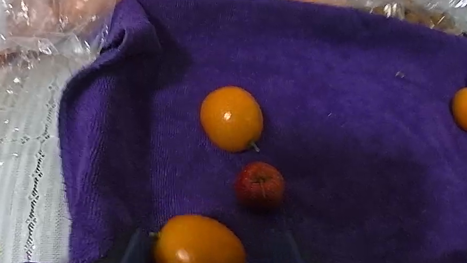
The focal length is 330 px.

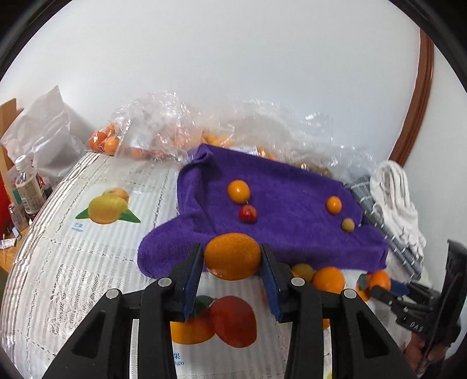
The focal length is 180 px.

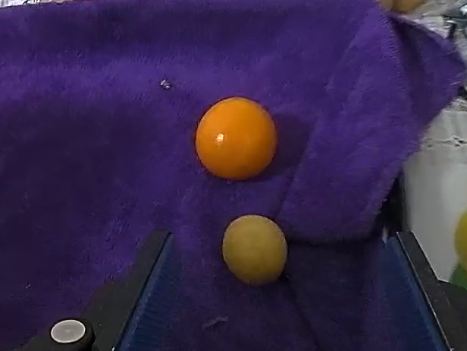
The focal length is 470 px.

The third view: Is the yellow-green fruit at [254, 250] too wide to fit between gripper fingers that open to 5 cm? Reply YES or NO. NO
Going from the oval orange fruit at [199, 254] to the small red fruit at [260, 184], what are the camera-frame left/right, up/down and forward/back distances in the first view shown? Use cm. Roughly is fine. right: 3 cm, up: 2 cm, forward: 4 cm
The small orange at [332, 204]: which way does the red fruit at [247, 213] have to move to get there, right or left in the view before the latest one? right
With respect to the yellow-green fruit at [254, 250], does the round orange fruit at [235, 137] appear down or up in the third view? up
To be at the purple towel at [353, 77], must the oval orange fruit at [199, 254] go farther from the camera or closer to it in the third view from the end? farther
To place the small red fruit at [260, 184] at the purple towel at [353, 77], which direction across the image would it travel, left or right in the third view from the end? right
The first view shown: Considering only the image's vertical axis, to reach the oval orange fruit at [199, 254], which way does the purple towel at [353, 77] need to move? down
